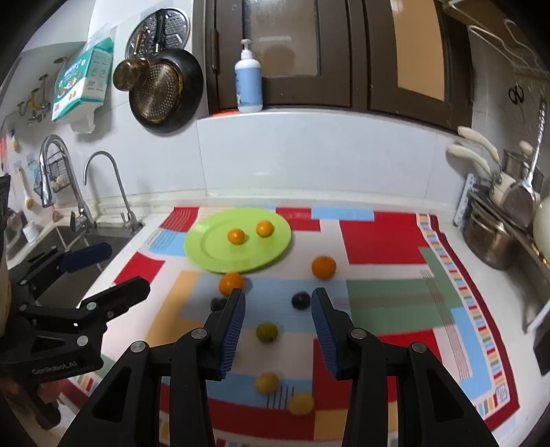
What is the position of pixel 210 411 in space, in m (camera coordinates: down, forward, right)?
(0.197, 0.169, -0.076)

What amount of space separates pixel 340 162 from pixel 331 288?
291 millimetres

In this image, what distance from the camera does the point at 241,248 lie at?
409 millimetres

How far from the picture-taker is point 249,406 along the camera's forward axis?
0.178 meters

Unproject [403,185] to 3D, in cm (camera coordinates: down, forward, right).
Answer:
(-13.0, 45.7, 31.5)

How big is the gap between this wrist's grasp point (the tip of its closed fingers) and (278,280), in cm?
21.8

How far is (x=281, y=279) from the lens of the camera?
34.6cm

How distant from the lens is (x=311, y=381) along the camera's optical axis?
203 mm

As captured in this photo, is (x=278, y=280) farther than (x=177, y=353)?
Yes

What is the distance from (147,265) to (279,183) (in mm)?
354

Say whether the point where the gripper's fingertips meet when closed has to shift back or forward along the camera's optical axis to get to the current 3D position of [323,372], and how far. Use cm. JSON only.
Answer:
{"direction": "forward", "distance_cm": 8.2}

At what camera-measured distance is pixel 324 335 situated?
8.4cm

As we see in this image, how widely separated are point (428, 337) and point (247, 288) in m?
0.295

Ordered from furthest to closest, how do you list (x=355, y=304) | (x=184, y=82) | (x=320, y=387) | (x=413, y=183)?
1. (x=413, y=183)
2. (x=184, y=82)
3. (x=355, y=304)
4. (x=320, y=387)

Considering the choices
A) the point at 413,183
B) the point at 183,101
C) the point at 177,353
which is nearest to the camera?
the point at 177,353

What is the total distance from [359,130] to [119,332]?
0.601 m

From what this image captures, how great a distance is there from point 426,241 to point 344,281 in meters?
0.256

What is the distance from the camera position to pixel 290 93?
429 mm

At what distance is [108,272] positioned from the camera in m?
0.353

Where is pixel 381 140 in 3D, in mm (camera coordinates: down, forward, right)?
(-217, 405, 235)

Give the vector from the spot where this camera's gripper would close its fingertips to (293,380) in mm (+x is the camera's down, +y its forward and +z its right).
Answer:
(131, 77, 16)

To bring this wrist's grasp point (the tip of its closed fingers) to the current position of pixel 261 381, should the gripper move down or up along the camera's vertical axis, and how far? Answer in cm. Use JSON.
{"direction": "down", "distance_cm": 11.9}

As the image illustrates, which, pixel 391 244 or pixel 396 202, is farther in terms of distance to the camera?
pixel 396 202

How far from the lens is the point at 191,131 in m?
0.440

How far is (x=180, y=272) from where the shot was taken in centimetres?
36.0

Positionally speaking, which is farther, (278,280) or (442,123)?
(442,123)

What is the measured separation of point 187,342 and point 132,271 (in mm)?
380
